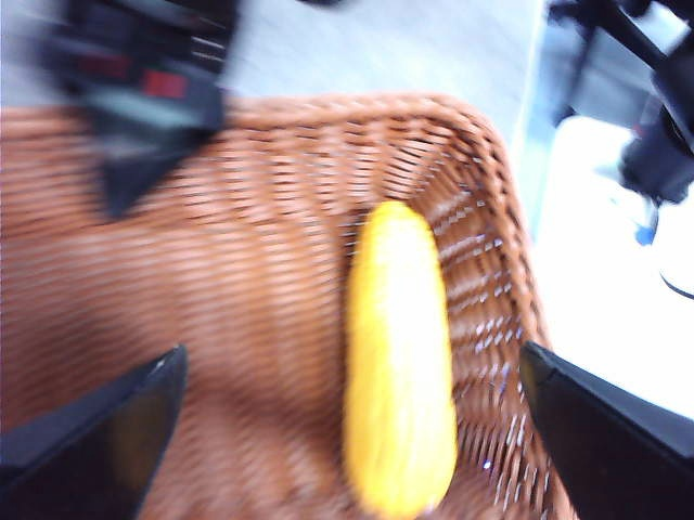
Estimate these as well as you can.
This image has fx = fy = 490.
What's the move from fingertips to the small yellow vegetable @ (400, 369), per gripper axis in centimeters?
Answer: It's 2.3 cm right, 6.5 cm down and 9.6 cm forward.
